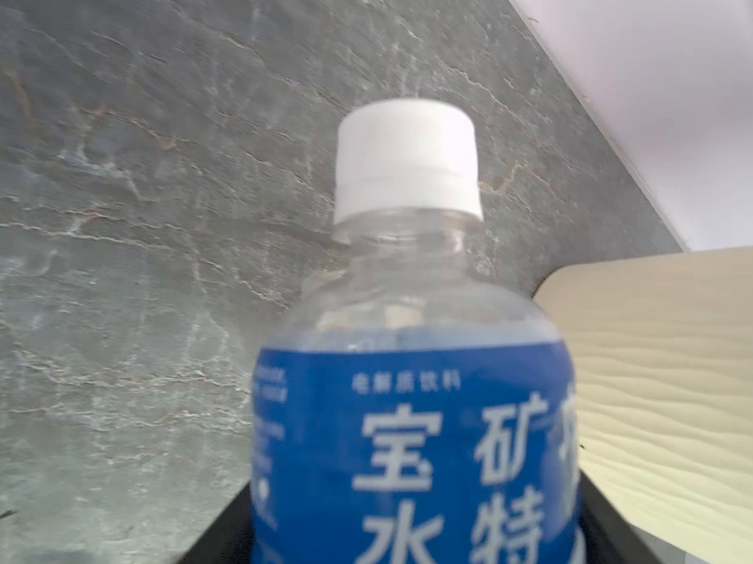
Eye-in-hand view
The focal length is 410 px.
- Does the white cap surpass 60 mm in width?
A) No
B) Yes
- A
